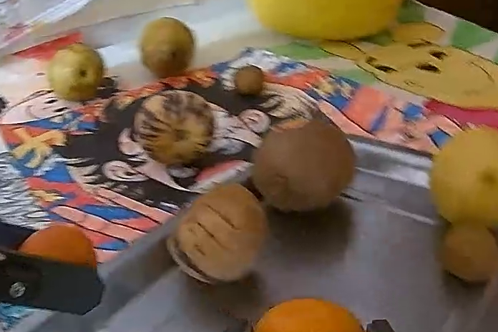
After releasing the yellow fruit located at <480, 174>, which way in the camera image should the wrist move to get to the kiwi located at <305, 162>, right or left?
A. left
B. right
A.
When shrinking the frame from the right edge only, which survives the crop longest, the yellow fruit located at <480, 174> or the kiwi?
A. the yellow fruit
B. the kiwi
B.
